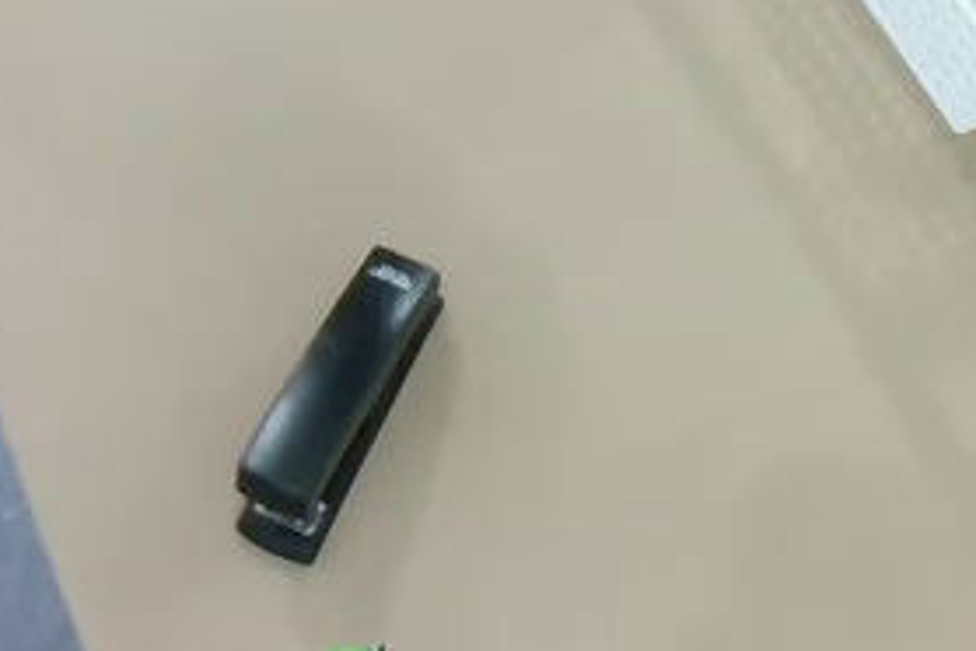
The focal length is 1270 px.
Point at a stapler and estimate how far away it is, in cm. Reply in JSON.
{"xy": [344, 407], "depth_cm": 43.4}
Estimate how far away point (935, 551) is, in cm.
50.2
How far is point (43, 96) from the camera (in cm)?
52.0
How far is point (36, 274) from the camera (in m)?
0.488
